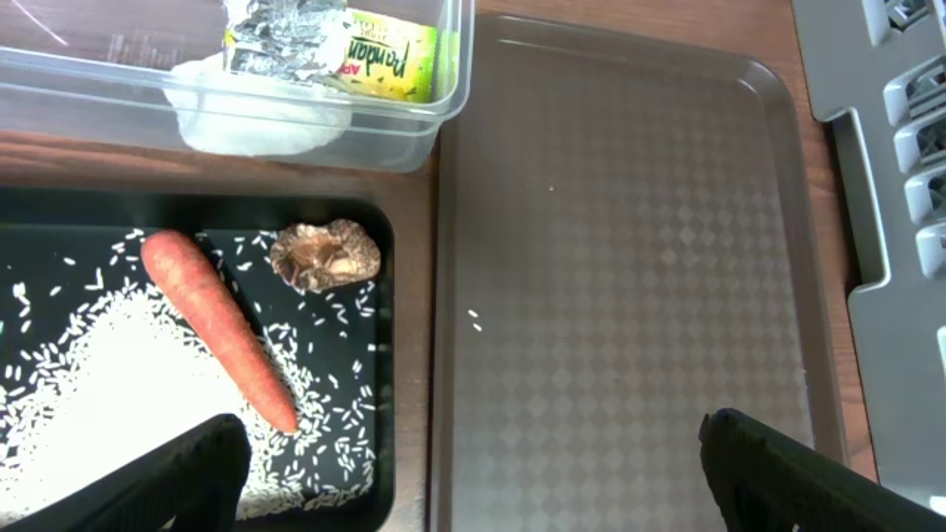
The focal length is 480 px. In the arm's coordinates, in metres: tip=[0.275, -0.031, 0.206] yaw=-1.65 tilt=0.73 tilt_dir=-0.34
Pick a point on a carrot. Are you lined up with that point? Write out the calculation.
Carrot: pixel (219, 343)
Where the gripper would land, going straight down: (396, 402)
Offset right in the image ≈ -0.101 m
Offset up in the image ≈ 0.031 m
Image right, in the arm's axes = (cos(yaw), sin(yaw)) = (cos(-1.65), sin(-1.65)) = (-0.079, -0.997)
Image up, in the arm's axes = (-sin(yaw), cos(yaw)) = (0.997, -0.079)
Move = offset right × image right + offset up × image up = -0.101 × (-0.079, -0.997) + 0.031 × (0.997, -0.079) = (0.039, 0.098) m
Goal = tip + move = (0.275, -0.031) + (0.039, 0.098) = (0.314, 0.067) m
Length of the move = √(0.039² + 0.098²) = 0.105 m
Lined up (within 0.02 m)? 0.105 ≥ 0.02, so no
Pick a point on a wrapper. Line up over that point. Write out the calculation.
Wrapper: pixel (388, 59)
Where the gripper would land, going straight down: (396, 402)
Offset right in the image ≈ -0.019 m
Offset up in the image ≈ 0.216 m
Image right, in the arm's axes = (cos(yaw), sin(yaw)) = (cos(-1.65), sin(-1.65)) = (-0.079, -0.997)
Image up, in the arm's axes = (-sin(yaw), cos(yaw)) = (0.997, -0.079)
Move = offset right × image right + offset up × image up = -0.019 × (-0.079, -0.997) + 0.216 × (0.997, -0.079) = (0.217, 0.002) m
Goal = tip + move = (0.275, -0.031) + (0.217, 0.002) = (0.492, -0.029) m
Length of the move = √(0.217² + 0.002²) = 0.217 m
Lined up before the move (within 0.02 m)? 0.217 ≥ 0.02, so no
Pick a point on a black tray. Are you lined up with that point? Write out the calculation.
Black tray: pixel (382, 340)
Where the gripper would land, going straight down: (396, 402)
Offset right in the image ≈ -0.011 m
Offset up in the image ≈ 0.037 m
Image right, in the arm's axes = (cos(yaw), sin(yaw)) = (cos(-1.65), sin(-1.65)) = (-0.079, -0.997)
Image up, in the arm's axes = (-sin(yaw), cos(yaw)) = (0.997, -0.079)
Move = offset right × image right + offset up × image up = -0.011 × (-0.079, -0.997) + 0.037 × (0.997, -0.079) = (0.038, 0.008) m
Goal = tip + move = (0.275, -0.031) + (0.038, 0.008) = (0.313, -0.023) m
Length of the move = √(0.038² + 0.008²) = 0.039 m
Lined up (within 0.02 m)? 0.039 ≥ 0.02, so no
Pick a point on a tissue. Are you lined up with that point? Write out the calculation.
Tissue: pixel (243, 120)
Where the gripper would land, going straight down: (396, 402)
Offset right in the image ≈ -0.095 m
Offset up in the image ≈ 0.149 m
Image right, in the arm's axes = (cos(yaw), sin(yaw)) = (cos(-1.65), sin(-1.65)) = (-0.079, -0.997)
Image up, in the arm's axes = (-sin(yaw), cos(yaw)) = (0.997, -0.079)
Move = offset right × image right + offset up × image up = -0.095 × (-0.079, -0.997) + 0.149 × (0.997, -0.079) = (0.156, 0.083) m
Goal = tip + move = (0.275, -0.031) + (0.156, 0.083) = (0.431, 0.052) m
Length of the move = √(0.156² + 0.083²) = 0.177 m
Lined up (within 0.02 m)? 0.177 ≥ 0.02, so no
